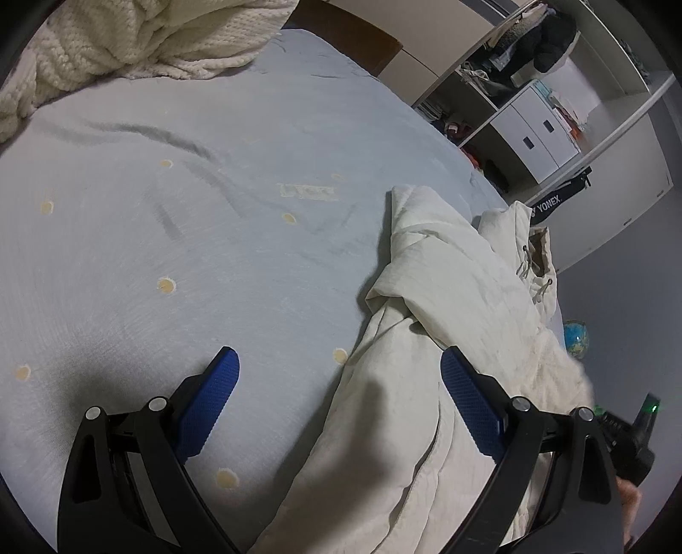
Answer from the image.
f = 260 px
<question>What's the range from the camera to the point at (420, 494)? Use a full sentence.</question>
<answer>The range from the camera to the point at (420, 494) is 0.117 metres.</answer>
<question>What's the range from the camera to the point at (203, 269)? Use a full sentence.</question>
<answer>The range from the camera to the point at (203, 269) is 0.157 metres.</answer>
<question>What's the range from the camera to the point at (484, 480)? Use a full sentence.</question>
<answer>The range from the camera to the point at (484, 480) is 0.154 metres.</answer>
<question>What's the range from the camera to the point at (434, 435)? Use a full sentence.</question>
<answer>The range from the camera to the point at (434, 435) is 0.145 metres.</answer>
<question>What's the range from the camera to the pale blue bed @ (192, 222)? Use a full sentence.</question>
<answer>The range from the camera to the pale blue bed @ (192, 222) is 0.167 metres.</answer>
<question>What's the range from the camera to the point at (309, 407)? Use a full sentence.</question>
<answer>The range from the camera to the point at (309, 407) is 0.154 metres.</answer>
